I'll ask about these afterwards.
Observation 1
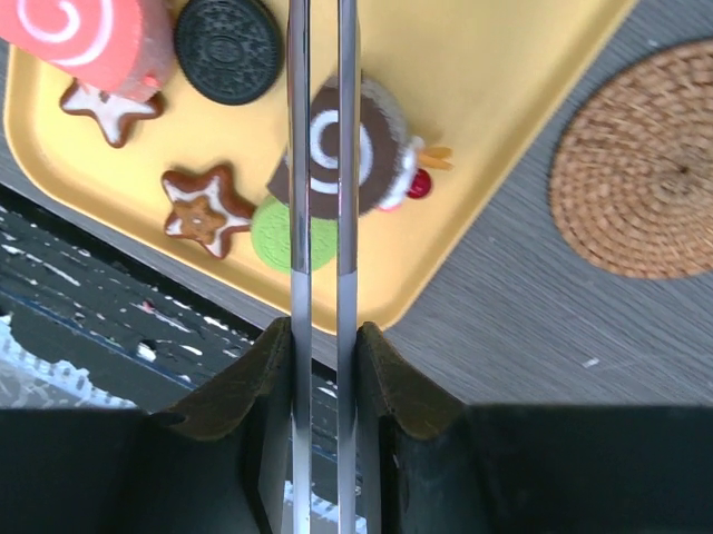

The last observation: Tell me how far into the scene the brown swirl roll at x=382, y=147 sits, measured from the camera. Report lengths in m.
0.191 meters

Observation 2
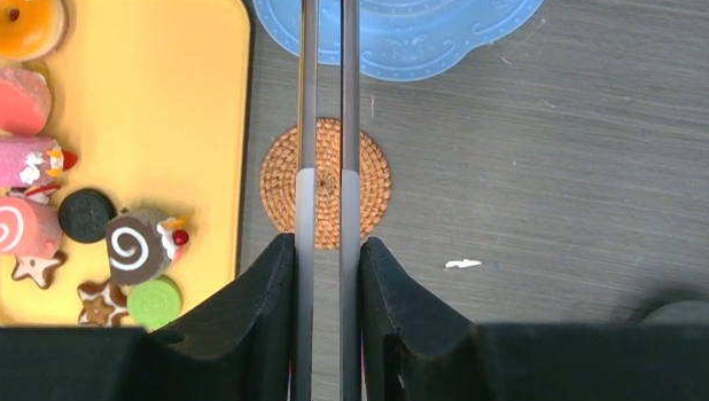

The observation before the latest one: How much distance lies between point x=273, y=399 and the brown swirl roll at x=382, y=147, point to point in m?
0.122 meters

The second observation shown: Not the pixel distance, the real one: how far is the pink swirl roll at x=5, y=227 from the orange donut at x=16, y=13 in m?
0.167 meters

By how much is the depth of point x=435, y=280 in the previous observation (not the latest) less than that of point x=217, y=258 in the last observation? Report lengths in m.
0.159 meters

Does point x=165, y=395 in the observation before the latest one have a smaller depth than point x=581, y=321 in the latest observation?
yes

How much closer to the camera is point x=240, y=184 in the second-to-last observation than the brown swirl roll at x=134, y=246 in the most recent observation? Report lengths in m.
0.144 meters

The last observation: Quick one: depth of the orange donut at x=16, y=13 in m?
0.366 meters

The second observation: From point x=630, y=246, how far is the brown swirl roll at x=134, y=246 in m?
0.398 meters

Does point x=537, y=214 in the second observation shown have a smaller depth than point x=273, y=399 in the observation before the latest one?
no

